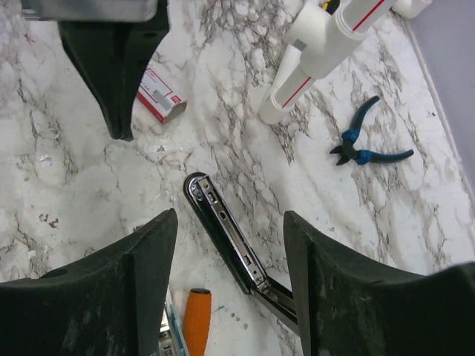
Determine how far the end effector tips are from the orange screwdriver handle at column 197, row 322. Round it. Around 0.19 m, I'd say.
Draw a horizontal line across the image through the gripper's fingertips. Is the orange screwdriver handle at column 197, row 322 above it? No.
